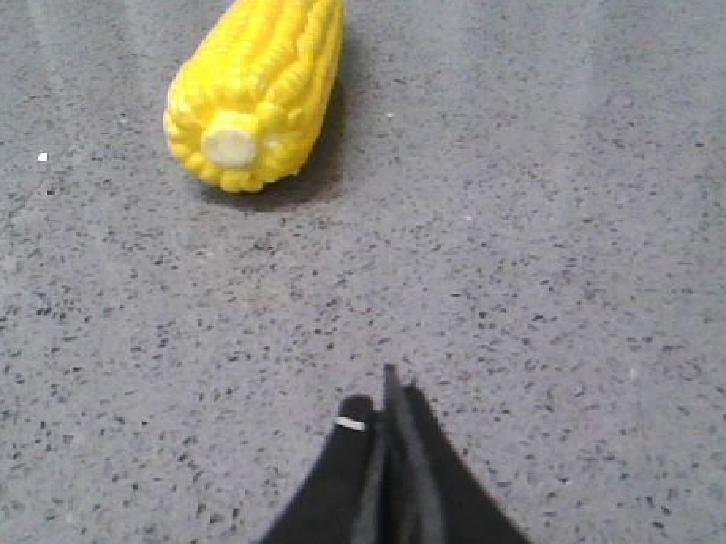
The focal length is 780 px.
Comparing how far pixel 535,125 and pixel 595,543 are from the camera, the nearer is pixel 595,543.
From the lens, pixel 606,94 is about 33 cm away.
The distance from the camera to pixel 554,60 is 36 cm.
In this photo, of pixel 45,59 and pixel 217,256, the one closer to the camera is pixel 217,256.
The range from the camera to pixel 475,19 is 41 cm.
